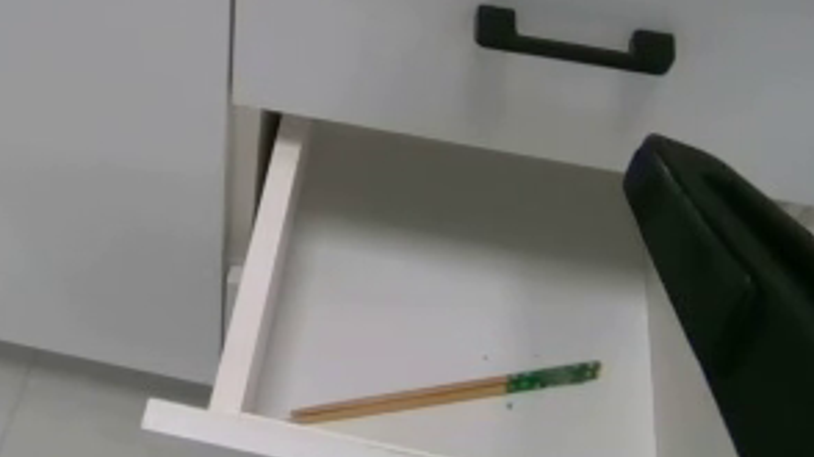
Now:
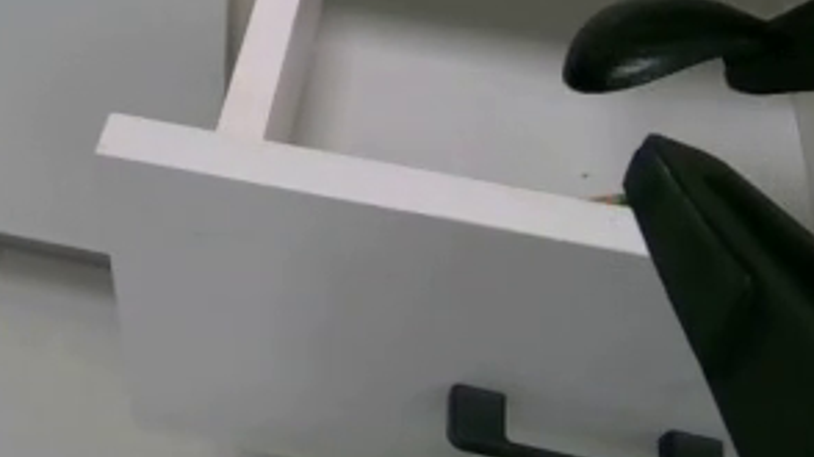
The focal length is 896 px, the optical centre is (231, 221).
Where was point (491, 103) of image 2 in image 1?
[421, 293]
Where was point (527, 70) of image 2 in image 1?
[451, 266]
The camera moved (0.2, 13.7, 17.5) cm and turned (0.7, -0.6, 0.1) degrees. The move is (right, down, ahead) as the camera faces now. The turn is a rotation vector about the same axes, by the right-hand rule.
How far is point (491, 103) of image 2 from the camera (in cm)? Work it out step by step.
Same point in image 1: (421, 293)
Lens distortion: small
Without the rotation = (421, 293) rotated by (-0.7, 0.6, -0.1) degrees = (431, 304)
Parallax in y = 304 - 103 = 201 px
Pixels from centre = 304 - 221 = 83 px
Depth = (focal length * move down - pixels from centre * move ahead) / parallax = (896 * 13.7 - 83 * 17.5) / 201 = (12275.2 - 1452.5) / 201 = 10822.7 / 201 = 53.8 cm
